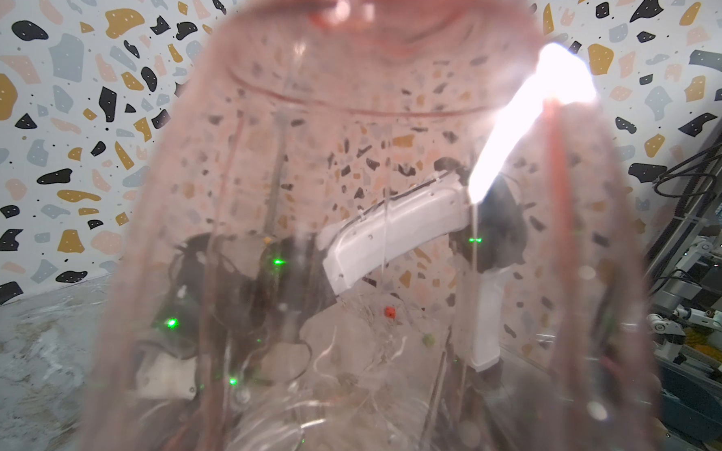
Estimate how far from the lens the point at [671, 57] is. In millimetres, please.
It's 560 mm away.
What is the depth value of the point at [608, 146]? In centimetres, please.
Close to 57.4 cm.
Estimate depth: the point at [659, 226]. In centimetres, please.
Estimated at 62.0 cm.
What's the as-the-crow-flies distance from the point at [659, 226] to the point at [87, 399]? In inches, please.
That's roughly 42.6 in.
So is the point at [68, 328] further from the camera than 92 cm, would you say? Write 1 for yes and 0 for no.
0
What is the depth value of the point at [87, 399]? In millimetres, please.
Roughly 345 mm from the viewpoint.
